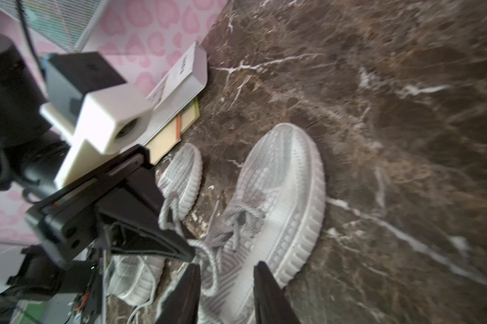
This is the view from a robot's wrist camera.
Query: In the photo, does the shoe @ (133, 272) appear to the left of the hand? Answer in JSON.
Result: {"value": true}
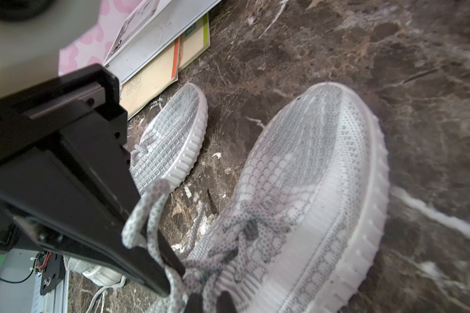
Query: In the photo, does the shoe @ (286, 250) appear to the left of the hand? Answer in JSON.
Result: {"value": false}
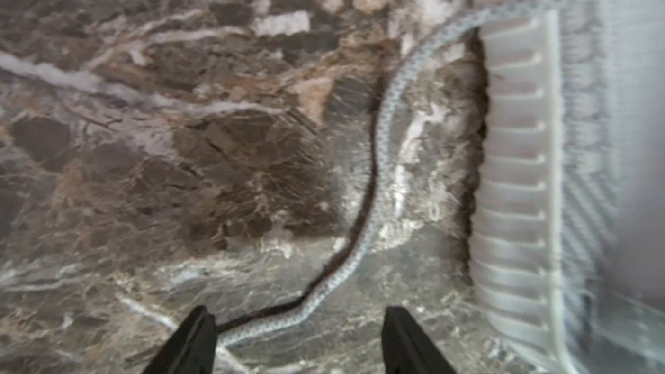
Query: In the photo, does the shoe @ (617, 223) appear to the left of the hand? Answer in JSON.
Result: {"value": false}
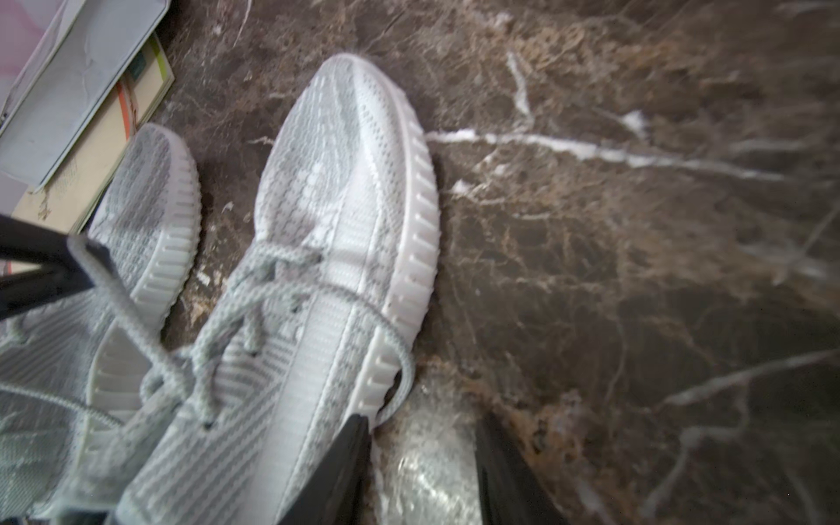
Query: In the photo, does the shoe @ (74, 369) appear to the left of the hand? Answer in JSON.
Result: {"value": true}
